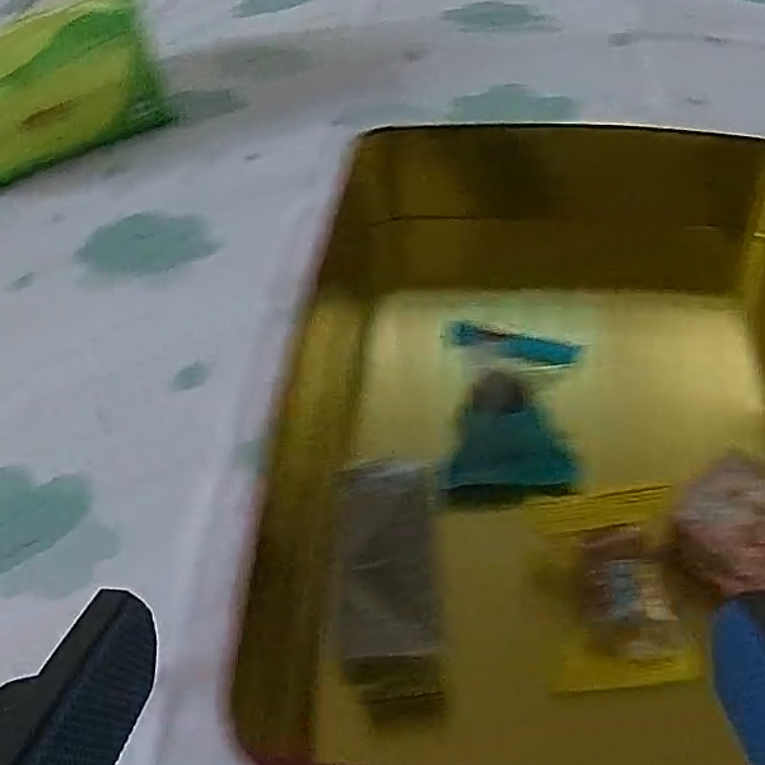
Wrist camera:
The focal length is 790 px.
Q: To slide the yellow packet seen at (619, 605) toward the pink patterned pack, which way should I push it, left or right, from the camera's view?
A: right
Q: From the camera's viewpoint, on which side of the dark bar is the teal candy seen at (511, 446) not located: right or left?
A: left
Q: If I put my fingers on the left side of the dark bar, from the camera's view, are they between the dark bar and the pink patterned pack?
A: no
Q: Viewed in portrait after an anticlockwise quarter-turn, does the yellow packet seen at (619, 605) lie toward the top or bottom?
A: top
